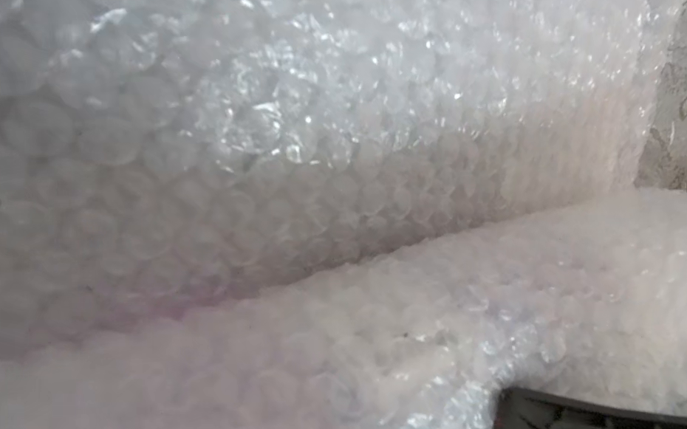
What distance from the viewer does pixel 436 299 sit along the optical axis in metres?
0.13

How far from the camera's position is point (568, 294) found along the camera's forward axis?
0.455 feet

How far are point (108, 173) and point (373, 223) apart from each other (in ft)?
0.22

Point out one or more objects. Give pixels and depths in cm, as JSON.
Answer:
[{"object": "bubble wrap", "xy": [278, 142], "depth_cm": 12.8}]

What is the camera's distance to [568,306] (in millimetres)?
137

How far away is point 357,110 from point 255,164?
30 millimetres

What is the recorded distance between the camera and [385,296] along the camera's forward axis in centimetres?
12.5

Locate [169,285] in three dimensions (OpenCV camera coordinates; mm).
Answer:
(-40, 17, 128)

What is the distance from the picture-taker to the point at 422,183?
0.16m

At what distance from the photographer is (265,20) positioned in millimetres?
118

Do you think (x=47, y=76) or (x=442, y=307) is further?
(x=442, y=307)

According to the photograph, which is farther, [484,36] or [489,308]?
[484,36]

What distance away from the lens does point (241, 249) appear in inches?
5.25

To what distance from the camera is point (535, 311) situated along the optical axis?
0.13m

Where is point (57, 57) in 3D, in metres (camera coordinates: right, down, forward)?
(-0.049, -0.025, 0.104)

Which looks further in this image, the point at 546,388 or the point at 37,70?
the point at 546,388

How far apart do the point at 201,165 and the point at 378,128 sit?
0.05 metres

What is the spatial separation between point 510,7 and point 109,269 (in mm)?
125
